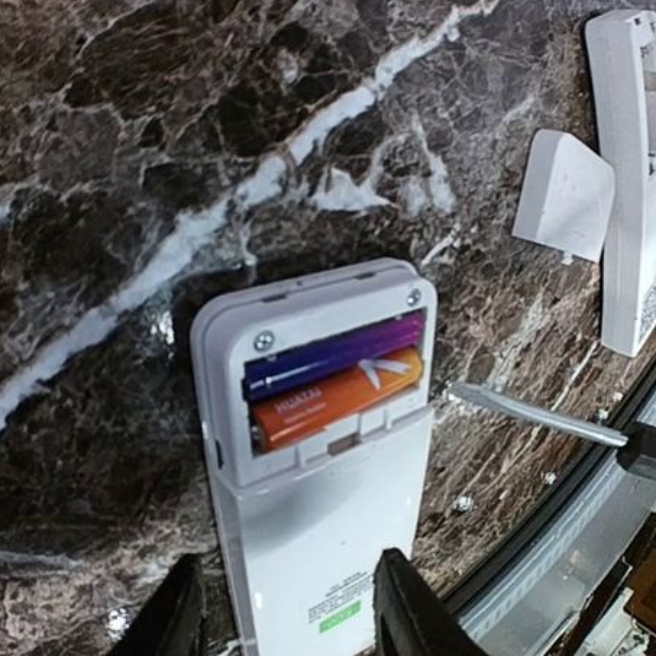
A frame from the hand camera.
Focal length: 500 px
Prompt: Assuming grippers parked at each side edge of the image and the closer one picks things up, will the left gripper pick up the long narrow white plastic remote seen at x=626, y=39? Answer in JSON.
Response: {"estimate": "no"}

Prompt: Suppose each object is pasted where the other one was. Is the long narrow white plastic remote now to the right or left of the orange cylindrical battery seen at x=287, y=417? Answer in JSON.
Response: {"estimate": "left"}

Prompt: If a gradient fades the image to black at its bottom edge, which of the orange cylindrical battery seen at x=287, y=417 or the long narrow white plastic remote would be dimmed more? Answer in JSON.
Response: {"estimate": "the orange cylindrical battery"}

